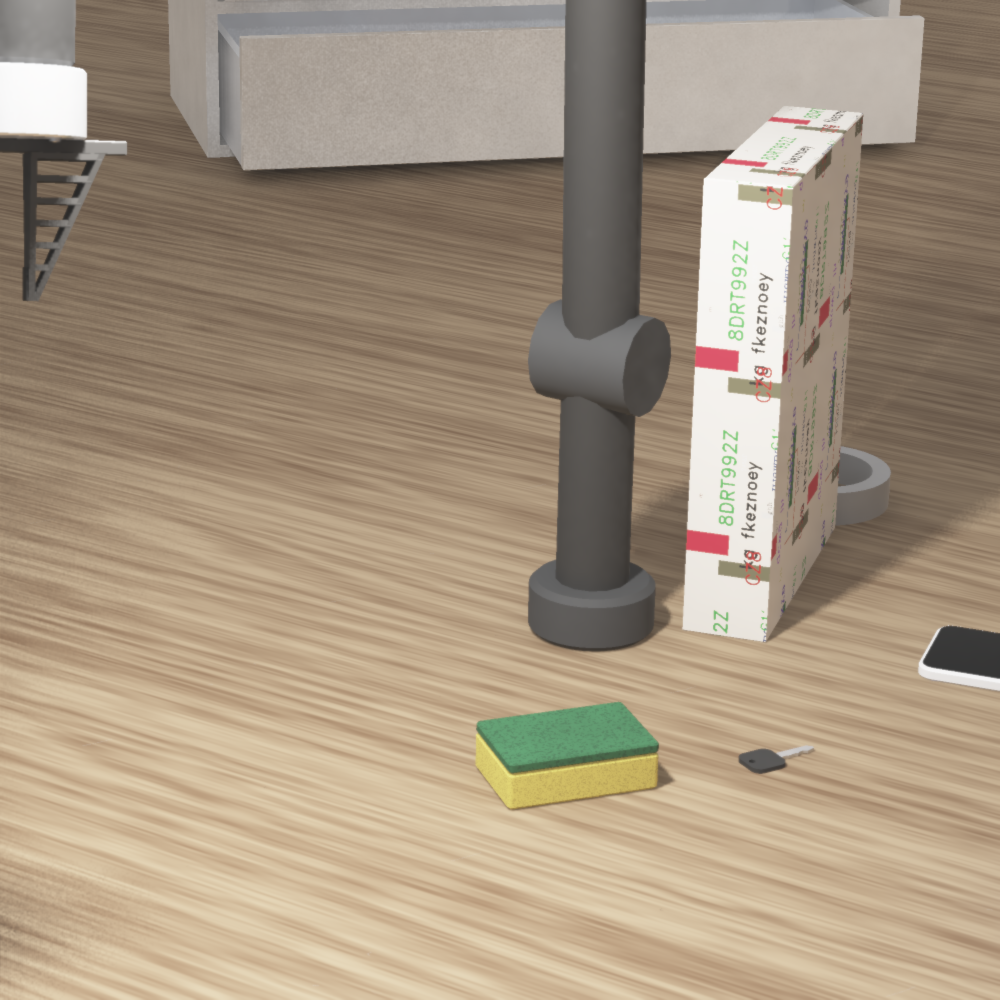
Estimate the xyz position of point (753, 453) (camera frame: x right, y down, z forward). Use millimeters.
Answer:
(155, -28, 1660)

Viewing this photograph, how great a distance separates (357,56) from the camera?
2714 millimetres

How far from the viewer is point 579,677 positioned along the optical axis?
164.8cm

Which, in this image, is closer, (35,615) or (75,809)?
(75,809)

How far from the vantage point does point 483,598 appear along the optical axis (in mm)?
1758

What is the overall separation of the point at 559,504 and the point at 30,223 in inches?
22.88

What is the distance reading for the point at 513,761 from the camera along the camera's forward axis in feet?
4.845

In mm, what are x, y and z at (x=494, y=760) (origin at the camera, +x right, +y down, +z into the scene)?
(-3, 144, 1497)

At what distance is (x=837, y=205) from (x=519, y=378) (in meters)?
0.493

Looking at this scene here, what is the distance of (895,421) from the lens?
2.097 m

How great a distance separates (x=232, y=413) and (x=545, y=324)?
1.648 feet

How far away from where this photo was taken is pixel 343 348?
2.241 metres

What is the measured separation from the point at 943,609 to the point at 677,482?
0.274 m

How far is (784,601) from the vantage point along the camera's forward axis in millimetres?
1743

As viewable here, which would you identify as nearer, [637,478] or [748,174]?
[748,174]

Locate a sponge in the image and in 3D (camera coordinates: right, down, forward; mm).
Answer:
(566, 755), at (36, 140, 1485)

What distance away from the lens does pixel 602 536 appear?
65.79 inches

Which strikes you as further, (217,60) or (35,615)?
(217,60)
